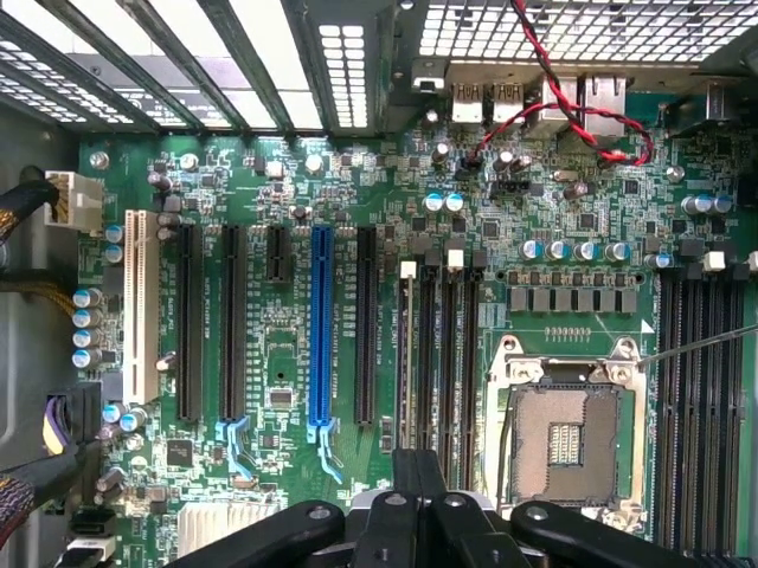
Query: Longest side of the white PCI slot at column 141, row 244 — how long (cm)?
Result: 8.5
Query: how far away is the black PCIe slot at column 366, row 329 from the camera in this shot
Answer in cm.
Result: 21.0
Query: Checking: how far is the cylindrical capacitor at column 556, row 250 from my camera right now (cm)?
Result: 21.2
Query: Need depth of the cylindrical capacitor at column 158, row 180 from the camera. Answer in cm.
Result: 20.6
